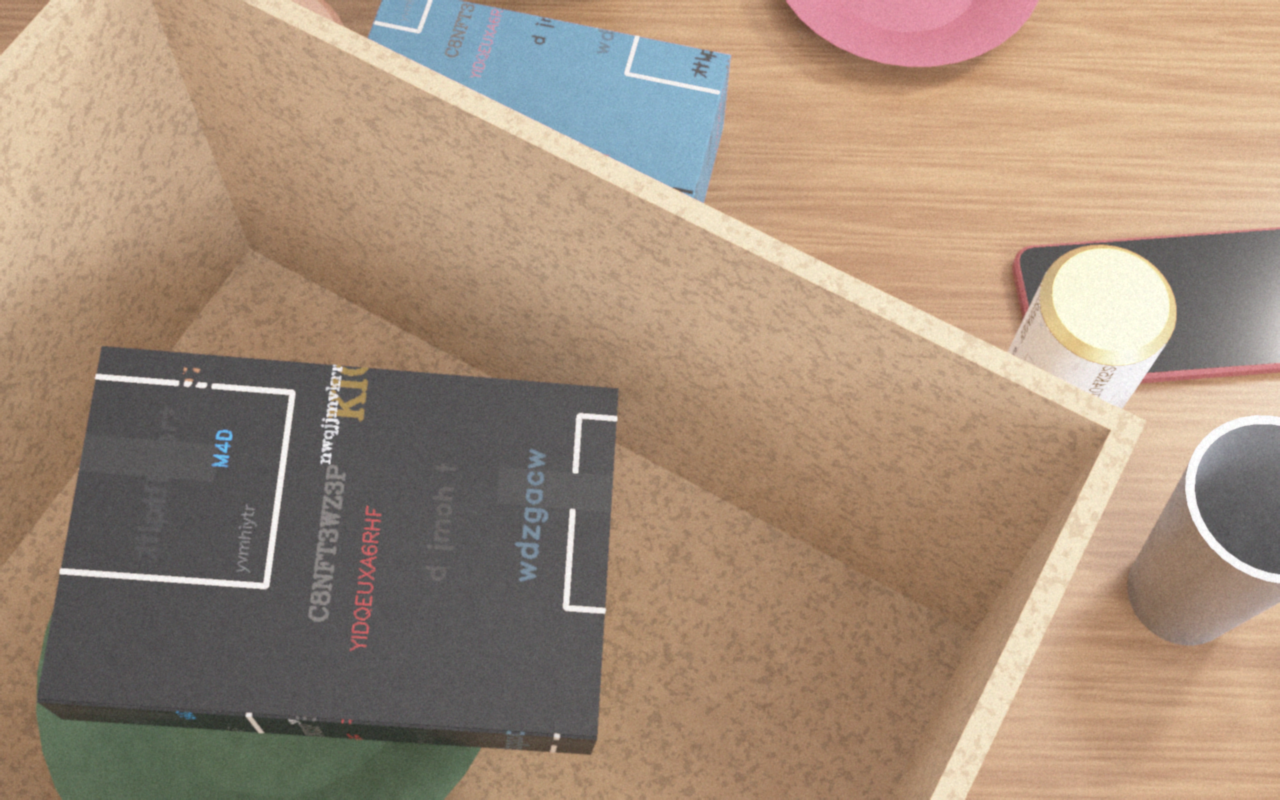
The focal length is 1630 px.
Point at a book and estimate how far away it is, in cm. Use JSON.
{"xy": [336, 554], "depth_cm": 56.1}
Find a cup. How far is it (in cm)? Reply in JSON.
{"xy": [1239, 516], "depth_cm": 69.3}
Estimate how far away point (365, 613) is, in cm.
55.5
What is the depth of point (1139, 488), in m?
0.744
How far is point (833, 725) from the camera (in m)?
0.693
